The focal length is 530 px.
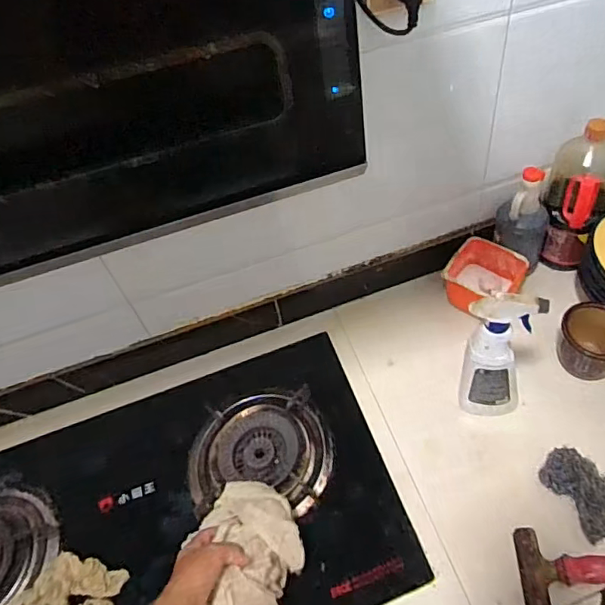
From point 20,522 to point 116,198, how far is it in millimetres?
512

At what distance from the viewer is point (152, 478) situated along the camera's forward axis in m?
0.847

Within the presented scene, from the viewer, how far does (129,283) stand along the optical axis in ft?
2.790

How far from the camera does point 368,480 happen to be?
780 mm

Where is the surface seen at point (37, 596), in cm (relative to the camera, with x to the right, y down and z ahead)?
(-32.9, 36.4, 73.7)

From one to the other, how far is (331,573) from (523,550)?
0.811 feet

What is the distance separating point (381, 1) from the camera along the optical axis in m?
0.568

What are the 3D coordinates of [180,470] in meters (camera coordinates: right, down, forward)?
(-0.178, 0.248, 0.846)

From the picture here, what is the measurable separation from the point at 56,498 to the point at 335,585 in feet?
1.398

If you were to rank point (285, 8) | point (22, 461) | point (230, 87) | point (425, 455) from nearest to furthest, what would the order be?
point (285, 8)
point (230, 87)
point (425, 455)
point (22, 461)

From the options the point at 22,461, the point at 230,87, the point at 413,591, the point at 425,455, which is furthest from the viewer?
the point at 22,461

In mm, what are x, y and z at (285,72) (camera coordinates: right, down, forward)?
(-16, -243, 546)

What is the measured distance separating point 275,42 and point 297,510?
0.600m

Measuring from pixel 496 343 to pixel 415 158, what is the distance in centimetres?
32.1

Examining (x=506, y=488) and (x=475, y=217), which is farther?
(x=475, y=217)

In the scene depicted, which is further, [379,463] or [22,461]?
[22,461]

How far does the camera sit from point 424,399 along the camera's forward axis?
851mm

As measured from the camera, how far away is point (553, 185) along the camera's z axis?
860mm

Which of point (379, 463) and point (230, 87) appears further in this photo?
point (379, 463)

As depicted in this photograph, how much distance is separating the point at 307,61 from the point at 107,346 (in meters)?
0.553

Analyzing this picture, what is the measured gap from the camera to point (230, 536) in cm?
67.8

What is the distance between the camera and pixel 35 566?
78.2cm

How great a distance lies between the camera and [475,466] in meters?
0.774
